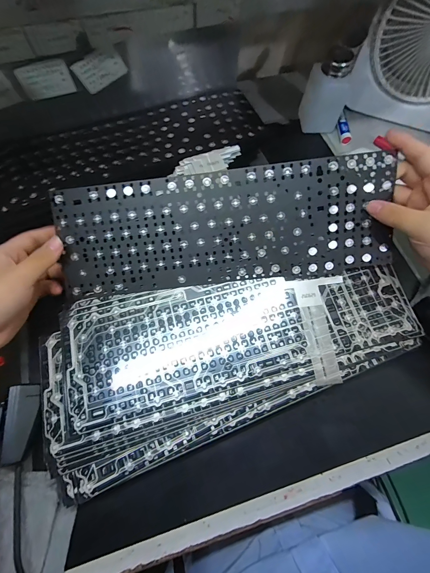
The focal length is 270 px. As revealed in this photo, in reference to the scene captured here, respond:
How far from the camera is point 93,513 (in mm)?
255

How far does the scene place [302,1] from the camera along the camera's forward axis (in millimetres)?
463

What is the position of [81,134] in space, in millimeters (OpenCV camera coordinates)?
(-199, -227, 407)

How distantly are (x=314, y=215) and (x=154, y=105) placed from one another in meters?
0.325

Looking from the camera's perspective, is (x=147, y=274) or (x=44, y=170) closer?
(x=147, y=274)

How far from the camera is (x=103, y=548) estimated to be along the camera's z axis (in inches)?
9.69

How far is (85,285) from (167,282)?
0.302 ft

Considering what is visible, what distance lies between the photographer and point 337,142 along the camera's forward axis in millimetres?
449

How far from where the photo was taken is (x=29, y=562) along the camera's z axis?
0.773 ft

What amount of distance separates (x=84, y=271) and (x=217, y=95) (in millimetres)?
345

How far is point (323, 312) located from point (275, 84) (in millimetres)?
465

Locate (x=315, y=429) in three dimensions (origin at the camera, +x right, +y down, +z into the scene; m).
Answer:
(0.104, 0.149, 0.284)

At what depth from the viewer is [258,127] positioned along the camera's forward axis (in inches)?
15.82

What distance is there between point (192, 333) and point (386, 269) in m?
0.237

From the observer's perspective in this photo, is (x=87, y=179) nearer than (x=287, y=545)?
No

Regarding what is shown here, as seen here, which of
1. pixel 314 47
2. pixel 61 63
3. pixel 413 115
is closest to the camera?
pixel 61 63

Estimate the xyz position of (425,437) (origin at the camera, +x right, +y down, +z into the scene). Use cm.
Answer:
(21.9, 15.8, 28.5)

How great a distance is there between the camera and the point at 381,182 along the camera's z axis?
288 millimetres

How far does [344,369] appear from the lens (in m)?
0.283

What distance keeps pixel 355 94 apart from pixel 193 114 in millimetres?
272

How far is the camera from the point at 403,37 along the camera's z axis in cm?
37.6

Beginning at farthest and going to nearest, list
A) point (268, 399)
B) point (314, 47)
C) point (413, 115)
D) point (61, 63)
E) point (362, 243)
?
point (314, 47), point (413, 115), point (61, 63), point (362, 243), point (268, 399)

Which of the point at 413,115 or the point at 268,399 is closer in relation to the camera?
the point at 268,399
